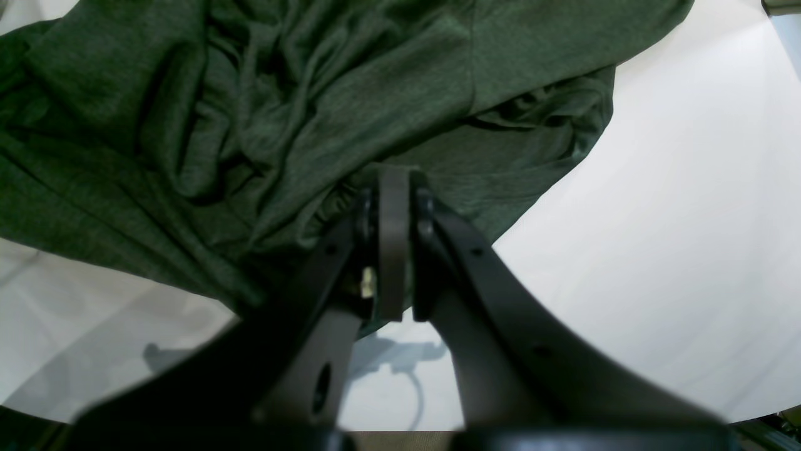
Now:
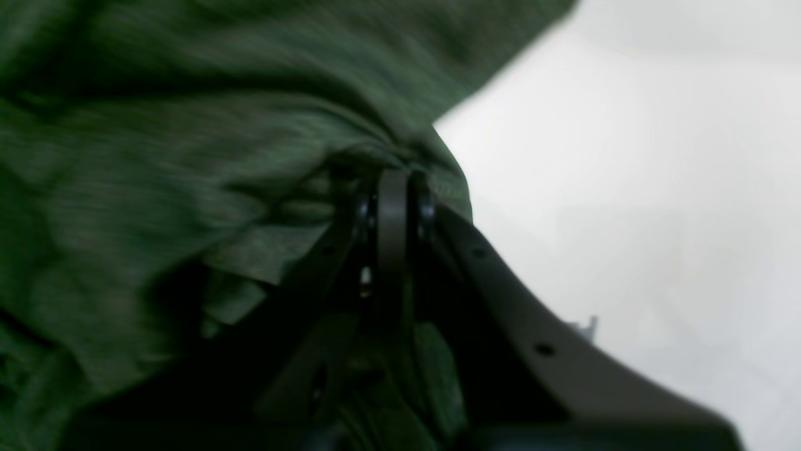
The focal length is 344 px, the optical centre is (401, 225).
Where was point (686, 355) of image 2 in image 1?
[602, 157]
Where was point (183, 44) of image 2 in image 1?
out of view
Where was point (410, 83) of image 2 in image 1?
out of view
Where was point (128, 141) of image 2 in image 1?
out of view
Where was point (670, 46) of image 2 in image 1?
out of view
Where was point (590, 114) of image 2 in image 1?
out of view
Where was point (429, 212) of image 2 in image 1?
on the gripper
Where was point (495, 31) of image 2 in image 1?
out of view
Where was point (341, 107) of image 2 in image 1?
out of view
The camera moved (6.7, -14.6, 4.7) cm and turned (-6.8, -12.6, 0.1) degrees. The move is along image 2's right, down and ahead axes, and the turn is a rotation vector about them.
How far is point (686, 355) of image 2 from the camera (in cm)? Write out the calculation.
Match in image 1: (602, 157)
Lens distortion: small
With the camera's turn undone = (602, 157) rotated by (6.8, 12.6, -0.1) degrees = (731, 96)
Shift in y = 96 − 355 = -259 px
Pixels from centre = 96 − 225 = -129 px
Depth = (focal length × move down − pixels from centre × move ahead) / shift = (344 × (-14.6) − (-129) × 4.7) / (-259) = (-5022.4 − (-606.3)) / (-259) = -4416.1 / (-259) = 17.1 cm
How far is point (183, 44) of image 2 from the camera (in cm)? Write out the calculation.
Match in image 1: out of view, so can't triangulate
Depth by eye ≈ 11.1 cm
